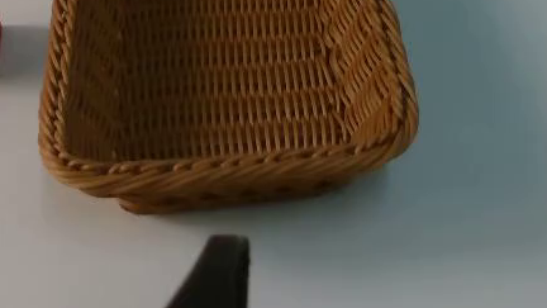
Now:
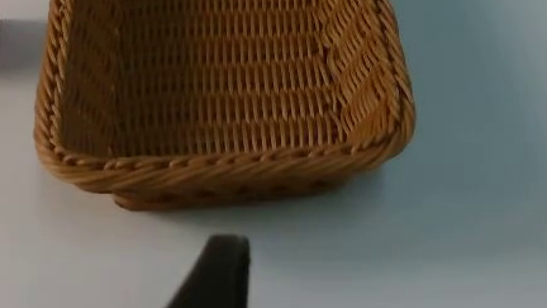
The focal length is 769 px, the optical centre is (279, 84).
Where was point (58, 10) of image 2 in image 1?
[61, 16]
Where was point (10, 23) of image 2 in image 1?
[13, 29]
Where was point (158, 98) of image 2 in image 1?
[162, 101]
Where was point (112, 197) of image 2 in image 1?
[117, 201]
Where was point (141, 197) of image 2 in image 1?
[146, 200]
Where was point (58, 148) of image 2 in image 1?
[63, 154]
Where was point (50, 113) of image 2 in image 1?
[53, 119]
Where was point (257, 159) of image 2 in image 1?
[261, 160]
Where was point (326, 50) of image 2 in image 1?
[328, 50]
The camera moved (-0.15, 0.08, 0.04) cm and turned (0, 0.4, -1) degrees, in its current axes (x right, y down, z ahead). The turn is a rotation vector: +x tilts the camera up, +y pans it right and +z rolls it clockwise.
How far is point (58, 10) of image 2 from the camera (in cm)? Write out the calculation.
Match in image 1: (61, 16)
Lens distortion: small
With the camera's turn undone = (61, 16) rotated by (0, -0.4, 1) degrees = (56, 12)
Disparity in x = 56 - 58 = -2 px, too small to triangulate
Estimated depth: about 44.5 cm
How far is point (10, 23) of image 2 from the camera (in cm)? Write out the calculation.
Match in image 1: (13, 29)
Lens distortion: small
With the camera's turn undone = (13, 29) rotated by (0, -0.4, 1) degrees = (8, 24)
Disparity in x = 8 - 10 = -2 px, too small to triangulate
Estimated depth: about 53.3 cm
